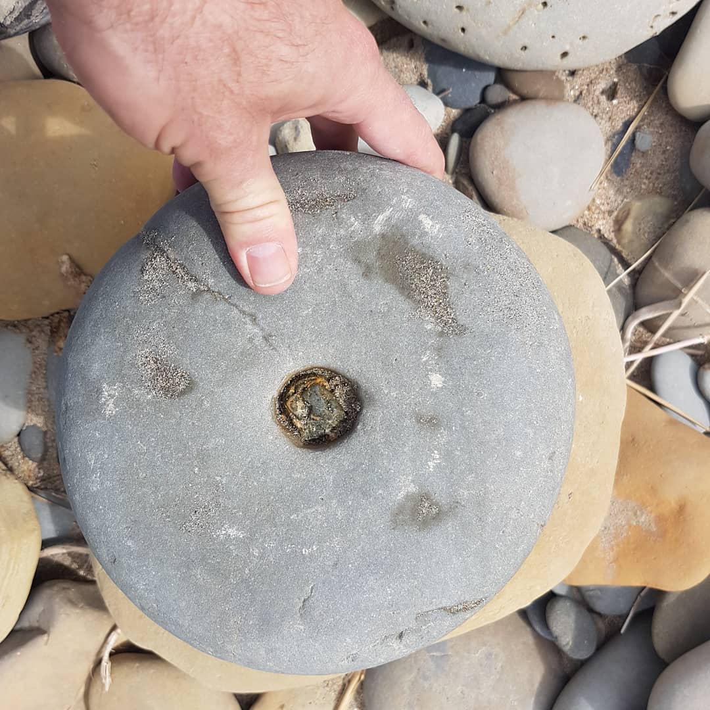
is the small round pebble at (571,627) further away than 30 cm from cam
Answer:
Yes
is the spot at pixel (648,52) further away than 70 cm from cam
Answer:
No
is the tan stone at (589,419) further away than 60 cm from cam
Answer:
No
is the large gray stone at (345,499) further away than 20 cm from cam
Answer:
Yes
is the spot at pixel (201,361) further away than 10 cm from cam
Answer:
Yes
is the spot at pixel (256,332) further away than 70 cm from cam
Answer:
No
